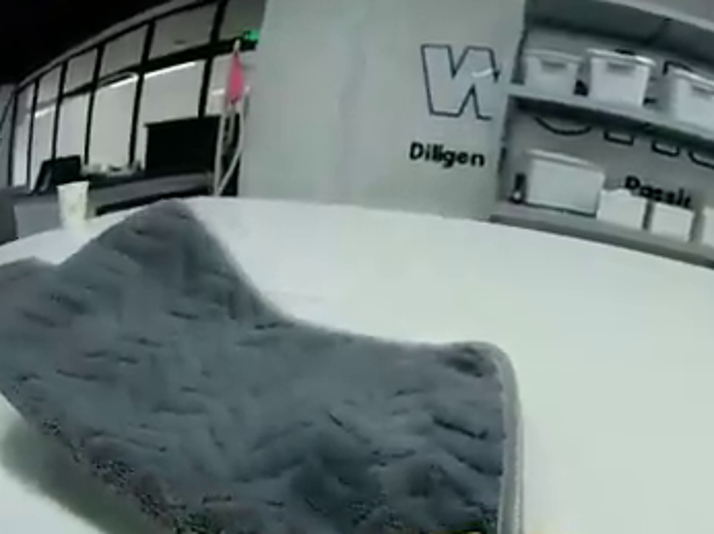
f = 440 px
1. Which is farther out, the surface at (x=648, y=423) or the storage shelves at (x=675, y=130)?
The storage shelves at (x=675, y=130)
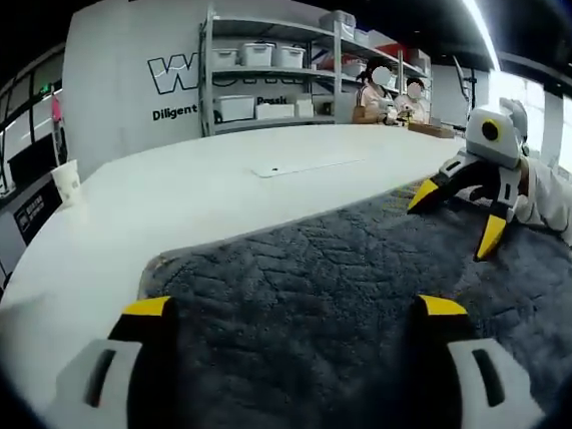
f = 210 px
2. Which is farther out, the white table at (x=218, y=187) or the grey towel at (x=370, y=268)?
The white table
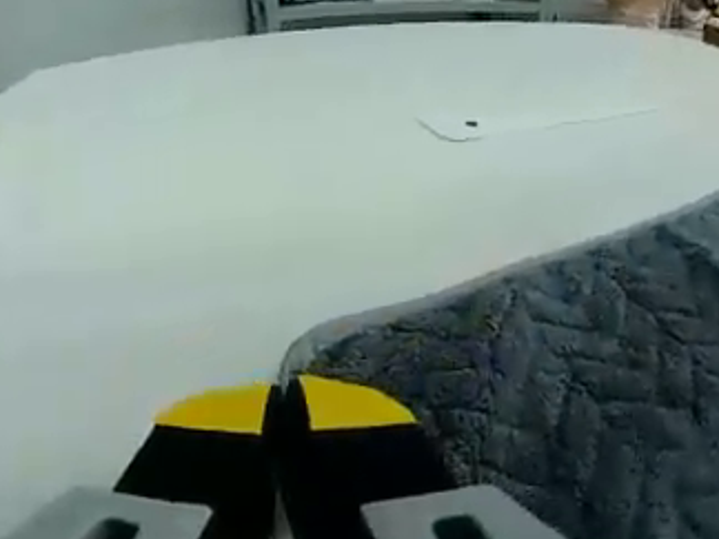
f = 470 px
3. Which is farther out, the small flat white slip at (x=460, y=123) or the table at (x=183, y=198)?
The small flat white slip
